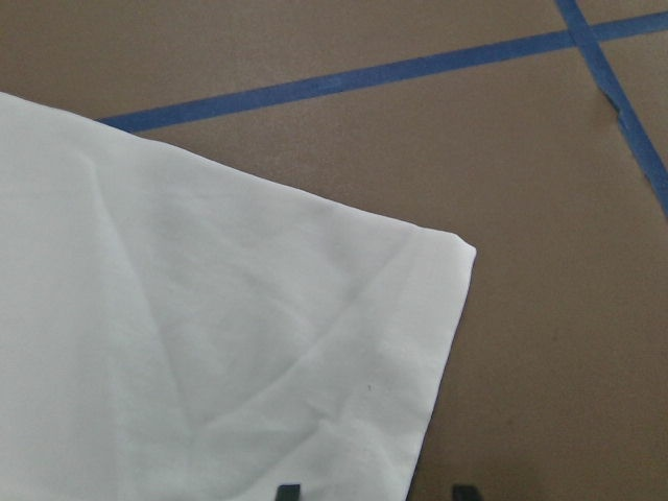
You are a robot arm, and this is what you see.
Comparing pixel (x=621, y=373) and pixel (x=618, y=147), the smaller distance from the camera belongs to pixel (x=621, y=373).
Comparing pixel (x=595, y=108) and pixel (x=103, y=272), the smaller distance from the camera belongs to pixel (x=103, y=272).
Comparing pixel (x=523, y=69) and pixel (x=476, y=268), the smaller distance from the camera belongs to pixel (x=476, y=268).
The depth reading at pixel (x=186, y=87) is 211 millimeters.
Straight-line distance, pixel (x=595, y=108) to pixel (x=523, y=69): 35 millimeters.
